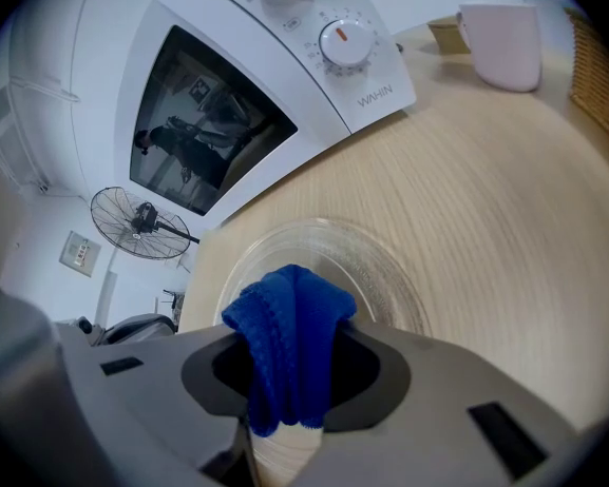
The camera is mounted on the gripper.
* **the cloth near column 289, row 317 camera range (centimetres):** 8.7
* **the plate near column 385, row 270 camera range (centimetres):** 10.2
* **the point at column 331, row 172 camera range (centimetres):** 17.6
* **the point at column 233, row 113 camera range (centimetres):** 13.2
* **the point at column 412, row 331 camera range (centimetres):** 7.7
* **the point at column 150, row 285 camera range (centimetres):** 166.7
